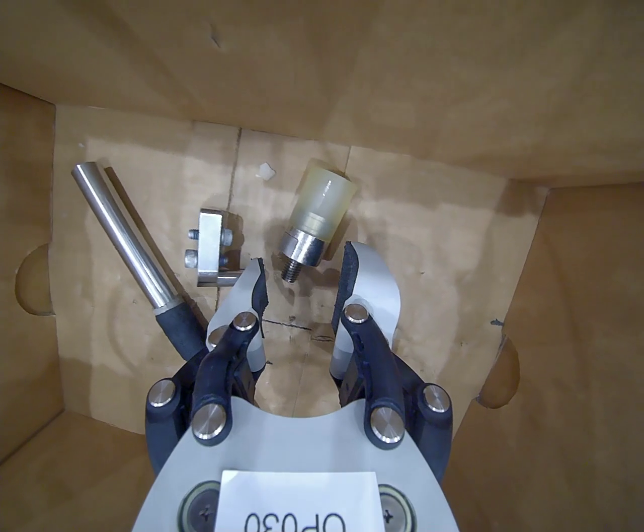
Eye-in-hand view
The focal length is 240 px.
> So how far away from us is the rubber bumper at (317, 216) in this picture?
115 mm
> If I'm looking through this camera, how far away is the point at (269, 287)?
145 mm
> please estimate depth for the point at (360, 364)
71 mm
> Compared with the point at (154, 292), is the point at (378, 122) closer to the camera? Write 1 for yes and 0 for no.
1
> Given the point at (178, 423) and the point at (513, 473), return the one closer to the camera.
the point at (178, 423)
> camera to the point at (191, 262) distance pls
124 mm
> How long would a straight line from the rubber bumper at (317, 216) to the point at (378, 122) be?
47 mm
